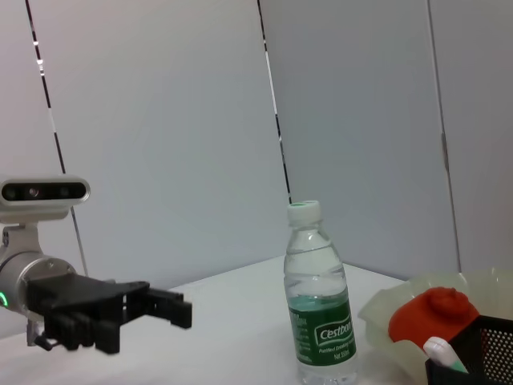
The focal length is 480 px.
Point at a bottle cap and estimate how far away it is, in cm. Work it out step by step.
Pixel: (301, 212)
Opposite edges: (287, 215), (320, 210)
Apparent size = sqrt((320 - 287)**2 + (215 - 210)**2) = 33 px
True size ~ 3.1 cm
Distance = focal length * true size / apparent size = 480 * 3.1 / 33 = 45.1 cm
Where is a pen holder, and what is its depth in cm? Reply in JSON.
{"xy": [483, 346], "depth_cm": 32.0}
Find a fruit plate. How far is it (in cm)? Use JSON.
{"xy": [486, 288], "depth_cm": 54.3}
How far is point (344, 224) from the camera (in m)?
0.845
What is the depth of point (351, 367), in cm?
46.3
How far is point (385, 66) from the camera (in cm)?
67.7
